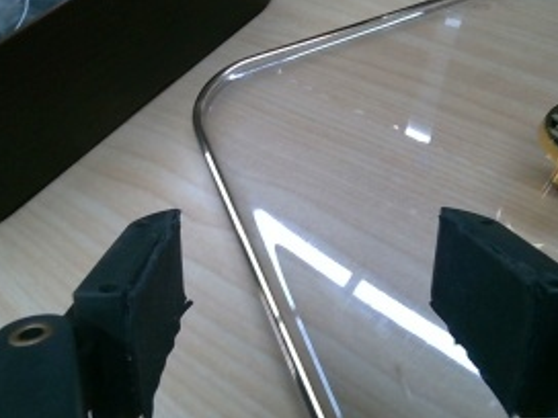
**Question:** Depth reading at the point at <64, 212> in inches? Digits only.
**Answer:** 7.5

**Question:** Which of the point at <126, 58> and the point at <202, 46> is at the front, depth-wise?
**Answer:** point at <126, 58>

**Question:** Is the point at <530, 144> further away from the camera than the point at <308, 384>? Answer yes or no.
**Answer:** Yes.

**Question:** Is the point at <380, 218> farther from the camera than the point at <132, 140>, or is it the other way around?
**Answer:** point at <132, 140>

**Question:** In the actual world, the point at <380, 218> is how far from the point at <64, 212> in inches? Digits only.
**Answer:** 5.2

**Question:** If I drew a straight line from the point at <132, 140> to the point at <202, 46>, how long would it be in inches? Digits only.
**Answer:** 2.6

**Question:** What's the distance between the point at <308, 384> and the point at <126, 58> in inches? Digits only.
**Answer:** 6.2

